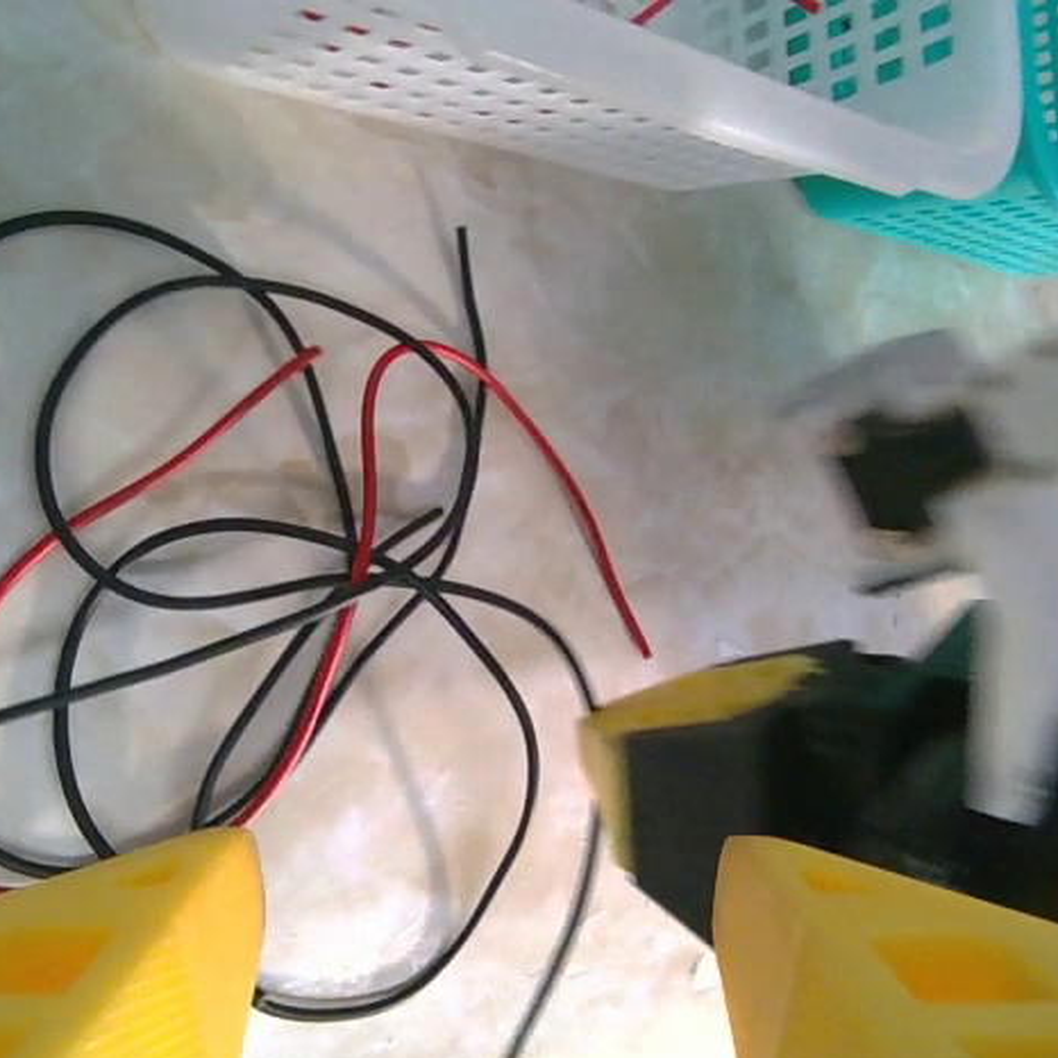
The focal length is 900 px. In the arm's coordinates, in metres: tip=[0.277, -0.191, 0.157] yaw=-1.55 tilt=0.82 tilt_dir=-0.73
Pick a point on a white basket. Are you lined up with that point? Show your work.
White basket: pixel (682, 101)
Going straight down, the gripper lands at: (124, 750)
Offset right in the image: about 0.073 m
Offset up in the image: about 0.135 m
Image right, in the arm's axes = (cos(yaw), sin(yaw)) = (cos(-1.55), sin(-1.55)) = (0.021, -1.000)
Image up, in the arm's axes = (-sin(yaw), cos(yaw)) = (1.000, 0.021)
Move = offset right * image right + offset up * image up = 0.073 * (0.021, -1.000) + 0.135 * (1.000, 0.021) = (0.137, -0.070) m
Goal = tip + move = (0.277, -0.191) + (0.137, -0.070) = (0.414, -0.261) m
Distance to move = sqrt(0.137^2 + (-0.070)^2) = 0.154 m
Lined up (within 0.02 m)? 0.154 >= 0.02, so no
